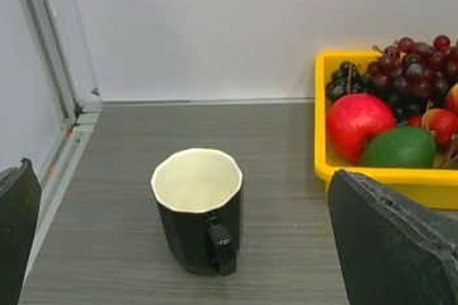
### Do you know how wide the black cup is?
7.3 centimetres.

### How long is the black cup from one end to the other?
12.1 centimetres.

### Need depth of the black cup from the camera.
51.1 centimetres.

